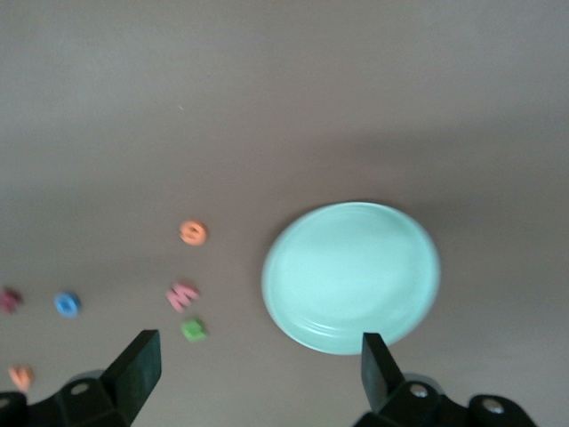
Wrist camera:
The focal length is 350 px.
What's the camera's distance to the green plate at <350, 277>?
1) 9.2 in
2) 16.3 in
2
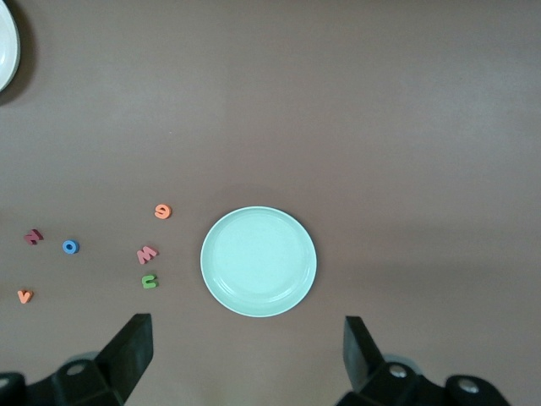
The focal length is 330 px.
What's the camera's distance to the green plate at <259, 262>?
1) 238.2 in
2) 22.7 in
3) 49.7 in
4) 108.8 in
2
